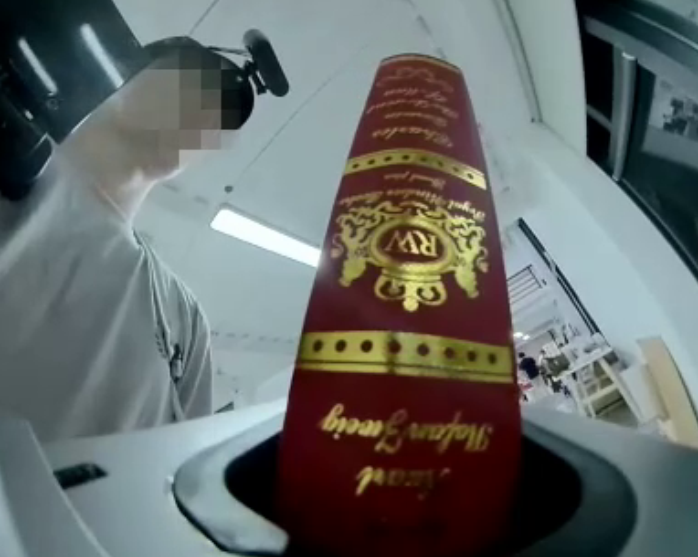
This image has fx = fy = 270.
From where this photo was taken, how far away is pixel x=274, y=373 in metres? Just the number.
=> 4.66
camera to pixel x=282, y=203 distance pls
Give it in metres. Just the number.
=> 2.02
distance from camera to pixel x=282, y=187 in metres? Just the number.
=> 1.90
